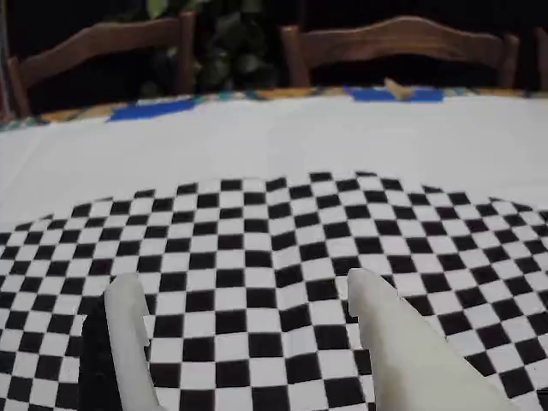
the spot at 297,271 to the spot at 128,164 straight line (cm) = 23.9
lens-to-spot at 128,164 distance (cm) = 45.4
the spot at 356,121 camera range (cm) = 53.5
measured depth of the spot at 193,294 (cm) = 29.9
distance camera to the spot at 297,271 (cm) = 32.1
